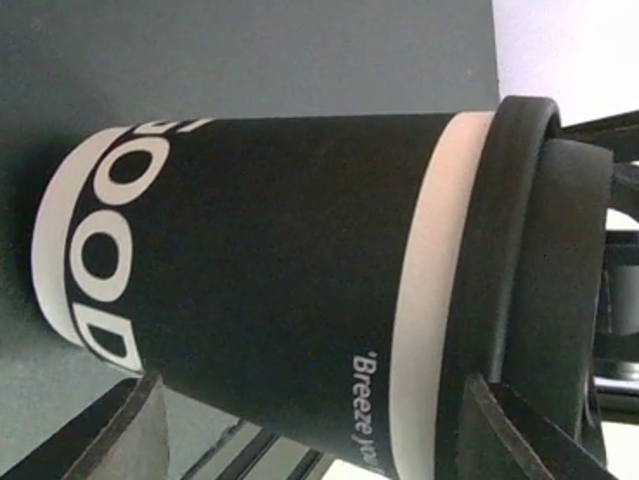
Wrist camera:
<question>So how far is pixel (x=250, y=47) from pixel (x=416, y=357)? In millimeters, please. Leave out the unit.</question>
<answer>174</answer>
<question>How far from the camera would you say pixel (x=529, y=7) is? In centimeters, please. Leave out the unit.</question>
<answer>64.9</answer>
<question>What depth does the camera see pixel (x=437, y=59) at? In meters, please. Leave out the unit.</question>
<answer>0.481</answer>
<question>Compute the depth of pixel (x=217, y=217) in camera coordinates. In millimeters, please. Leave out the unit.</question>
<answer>134</answer>
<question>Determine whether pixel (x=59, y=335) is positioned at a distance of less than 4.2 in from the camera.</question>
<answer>No.</answer>
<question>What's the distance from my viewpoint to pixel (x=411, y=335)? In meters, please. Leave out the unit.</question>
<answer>0.114</answer>
